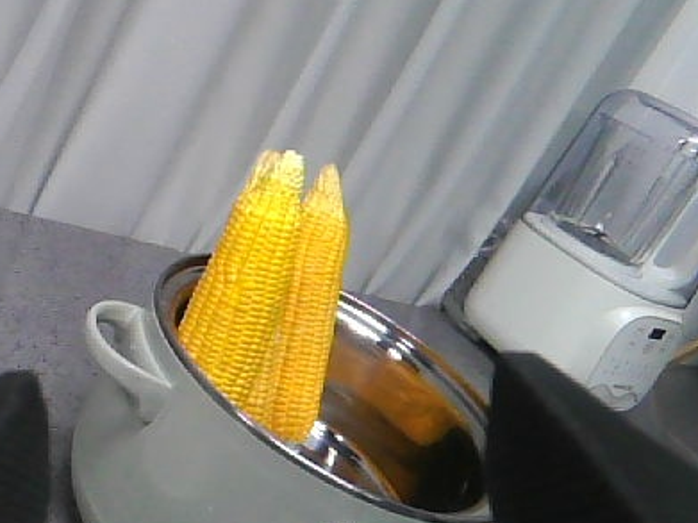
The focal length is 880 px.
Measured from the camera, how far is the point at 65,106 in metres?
0.781

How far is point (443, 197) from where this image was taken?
1072 millimetres

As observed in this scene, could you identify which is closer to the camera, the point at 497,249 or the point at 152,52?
the point at 152,52

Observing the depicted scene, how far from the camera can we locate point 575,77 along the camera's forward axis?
1061 mm

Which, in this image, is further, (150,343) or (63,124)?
(63,124)

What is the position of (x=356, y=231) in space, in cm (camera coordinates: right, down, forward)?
(0.8, -3.6, 105.9)

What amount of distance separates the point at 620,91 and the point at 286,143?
452mm

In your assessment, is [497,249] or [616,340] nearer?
[616,340]

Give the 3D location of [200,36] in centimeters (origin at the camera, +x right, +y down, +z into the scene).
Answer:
(-13.6, -20.6, 79.4)

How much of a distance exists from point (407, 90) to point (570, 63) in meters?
0.224

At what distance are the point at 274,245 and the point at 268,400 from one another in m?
0.116

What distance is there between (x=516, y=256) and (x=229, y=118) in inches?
16.35

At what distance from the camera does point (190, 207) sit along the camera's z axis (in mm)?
912

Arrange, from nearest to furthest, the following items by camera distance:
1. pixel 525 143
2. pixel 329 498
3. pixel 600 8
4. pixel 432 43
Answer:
pixel 329 498 → pixel 432 43 → pixel 600 8 → pixel 525 143

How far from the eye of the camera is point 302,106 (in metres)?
0.890

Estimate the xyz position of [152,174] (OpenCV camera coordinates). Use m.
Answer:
(-0.192, -0.085, 0.851)

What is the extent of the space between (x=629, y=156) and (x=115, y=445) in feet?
2.675

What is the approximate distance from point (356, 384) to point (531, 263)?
0.520 meters

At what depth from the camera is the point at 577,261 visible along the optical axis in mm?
1053

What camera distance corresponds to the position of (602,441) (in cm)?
9.8

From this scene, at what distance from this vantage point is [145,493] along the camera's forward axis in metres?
0.441

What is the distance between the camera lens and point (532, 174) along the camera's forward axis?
43.96 inches

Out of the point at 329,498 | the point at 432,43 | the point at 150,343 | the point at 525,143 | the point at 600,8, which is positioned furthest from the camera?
the point at 525,143
